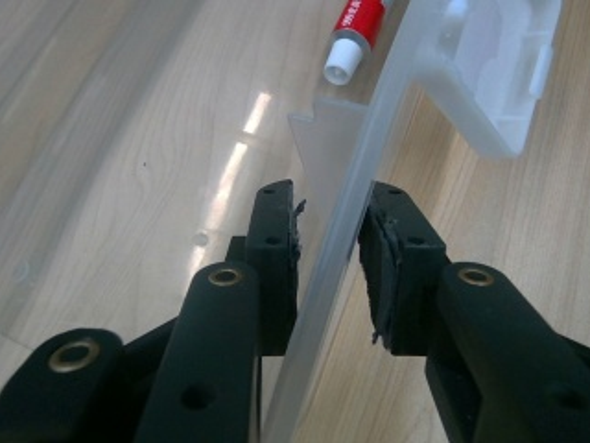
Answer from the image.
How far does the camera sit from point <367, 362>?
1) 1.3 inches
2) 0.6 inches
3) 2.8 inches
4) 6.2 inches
4
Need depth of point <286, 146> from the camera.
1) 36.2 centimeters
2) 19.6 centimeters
2
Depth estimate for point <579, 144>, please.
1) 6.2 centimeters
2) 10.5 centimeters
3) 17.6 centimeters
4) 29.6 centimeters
3
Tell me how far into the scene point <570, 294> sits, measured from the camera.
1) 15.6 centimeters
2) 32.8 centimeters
1
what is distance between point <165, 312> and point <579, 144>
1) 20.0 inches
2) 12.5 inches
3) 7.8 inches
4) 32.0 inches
3
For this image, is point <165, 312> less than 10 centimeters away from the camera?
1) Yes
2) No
2
